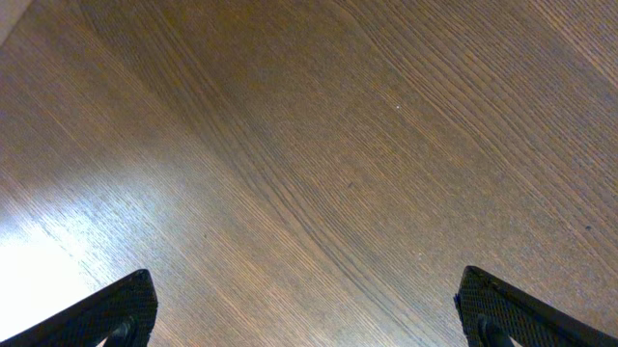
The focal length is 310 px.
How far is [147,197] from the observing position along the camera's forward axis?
319mm

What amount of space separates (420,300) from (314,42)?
254 mm

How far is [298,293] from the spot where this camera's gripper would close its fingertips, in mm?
224

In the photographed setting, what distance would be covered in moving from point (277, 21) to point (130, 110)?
0.562ft

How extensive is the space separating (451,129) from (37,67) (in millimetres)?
420

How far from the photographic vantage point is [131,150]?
318 millimetres

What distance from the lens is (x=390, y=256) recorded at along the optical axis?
11.32 inches

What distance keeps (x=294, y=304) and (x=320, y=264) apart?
0.049 meters

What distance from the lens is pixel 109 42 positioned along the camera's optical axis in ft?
1.023

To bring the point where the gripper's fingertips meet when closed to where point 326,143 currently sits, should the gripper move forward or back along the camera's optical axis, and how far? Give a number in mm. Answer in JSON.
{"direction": "forward", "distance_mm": 193}

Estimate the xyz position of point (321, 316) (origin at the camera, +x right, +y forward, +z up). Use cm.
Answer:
(1.0, 30.2, -13.8)

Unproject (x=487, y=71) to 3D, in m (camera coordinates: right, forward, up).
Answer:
(0.149, 0.263, 0.087)

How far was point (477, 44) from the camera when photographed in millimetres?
263

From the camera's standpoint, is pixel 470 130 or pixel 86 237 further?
pixel 86 237

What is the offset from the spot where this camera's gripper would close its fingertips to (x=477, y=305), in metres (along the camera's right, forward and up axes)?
(0.047, -0.010, -0.002)

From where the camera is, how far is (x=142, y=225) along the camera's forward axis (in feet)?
1.060

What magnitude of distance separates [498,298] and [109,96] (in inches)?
14.34

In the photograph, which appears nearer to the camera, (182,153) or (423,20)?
(423,20)

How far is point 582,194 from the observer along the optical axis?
0.851 feet

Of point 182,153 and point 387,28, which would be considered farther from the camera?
point 182,153

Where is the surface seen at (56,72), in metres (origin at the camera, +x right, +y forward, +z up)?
(-0.265, 0.323, 0.106)

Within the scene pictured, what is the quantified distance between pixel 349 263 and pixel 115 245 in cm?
24.6

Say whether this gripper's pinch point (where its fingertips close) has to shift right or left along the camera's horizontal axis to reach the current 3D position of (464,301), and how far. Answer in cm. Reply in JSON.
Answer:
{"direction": "right", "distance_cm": 4.7}

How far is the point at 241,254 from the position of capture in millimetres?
309

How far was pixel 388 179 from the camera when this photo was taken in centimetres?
28.2
